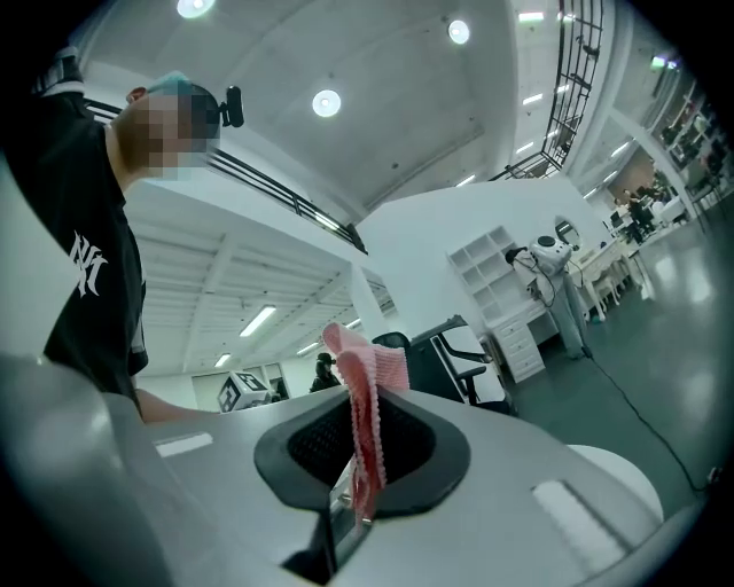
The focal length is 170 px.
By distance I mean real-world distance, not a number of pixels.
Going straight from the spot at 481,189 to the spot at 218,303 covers 486 cm.
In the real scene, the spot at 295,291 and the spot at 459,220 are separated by 321 cm, point to point.
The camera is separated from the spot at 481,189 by 251 cm.
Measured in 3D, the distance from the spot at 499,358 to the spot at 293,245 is 319 cm.
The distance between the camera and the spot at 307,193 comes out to 415 cm.
